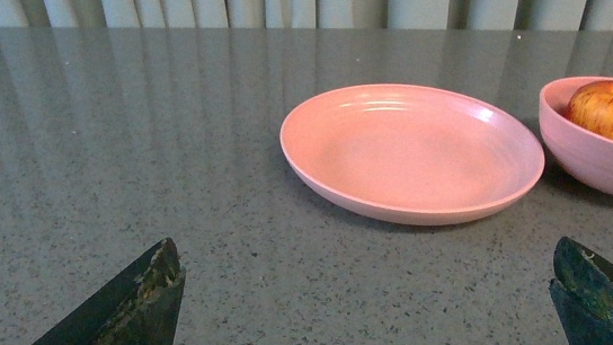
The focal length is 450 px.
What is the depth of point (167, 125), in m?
0.414
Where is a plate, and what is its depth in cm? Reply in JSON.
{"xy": [408, 149], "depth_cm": 36.8}
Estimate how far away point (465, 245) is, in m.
0.275
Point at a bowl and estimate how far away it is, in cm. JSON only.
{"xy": [605, 166], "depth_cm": 28.3}
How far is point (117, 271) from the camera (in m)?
0.253
